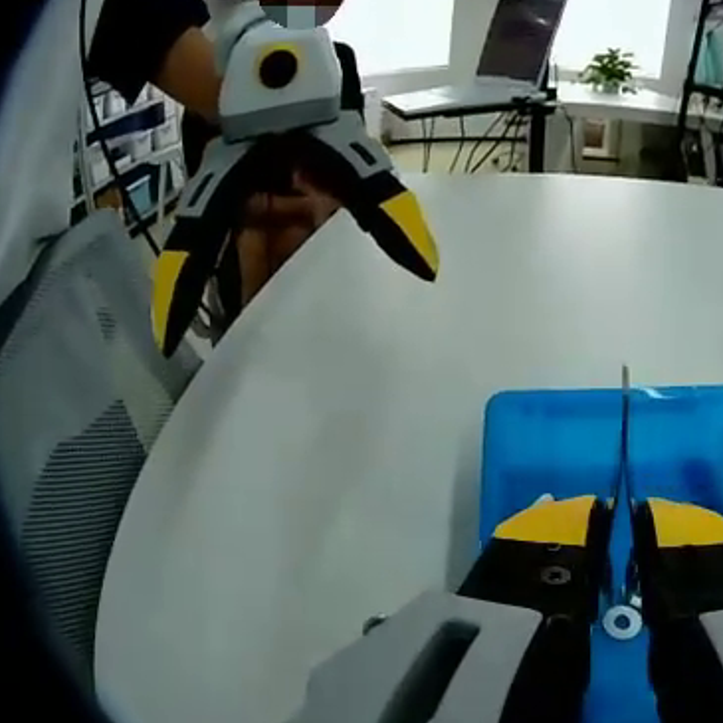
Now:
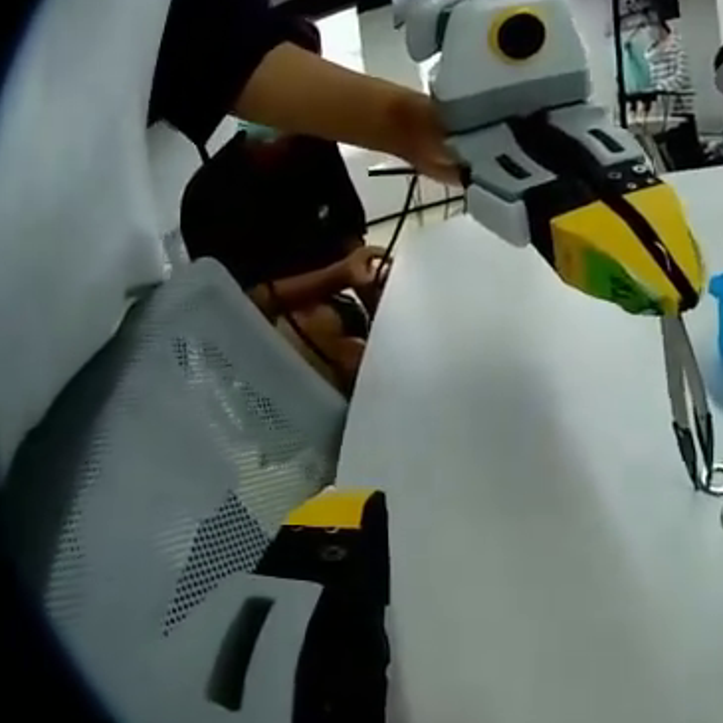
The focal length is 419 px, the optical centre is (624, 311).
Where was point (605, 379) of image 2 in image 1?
[376, 449]
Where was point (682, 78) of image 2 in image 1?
out of view
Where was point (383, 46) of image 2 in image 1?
out of view
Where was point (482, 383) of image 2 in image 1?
[288, 396]
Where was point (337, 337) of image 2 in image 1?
hidden
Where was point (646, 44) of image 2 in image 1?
out of view
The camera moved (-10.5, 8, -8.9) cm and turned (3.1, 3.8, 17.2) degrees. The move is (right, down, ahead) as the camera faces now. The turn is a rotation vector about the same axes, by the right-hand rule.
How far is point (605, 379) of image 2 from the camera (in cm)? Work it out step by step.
In image 1: (376, 449)
Lens distortion: too large to triangulate
Depth: about 26.6 cm
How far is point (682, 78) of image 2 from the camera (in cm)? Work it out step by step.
In image 1: out of view, so can't triangulate
Depth: about 225.6 cm
